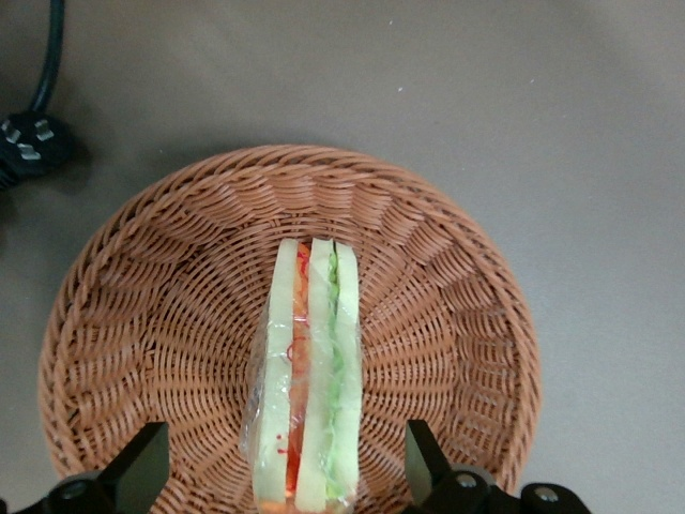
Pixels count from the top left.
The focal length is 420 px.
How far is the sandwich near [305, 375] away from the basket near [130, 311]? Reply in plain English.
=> ~0.128 metres
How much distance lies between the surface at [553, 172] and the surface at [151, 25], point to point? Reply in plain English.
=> It comes to 0.284 metres.
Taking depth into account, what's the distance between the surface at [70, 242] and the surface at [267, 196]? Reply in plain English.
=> Somewhere around 0.141 metres.
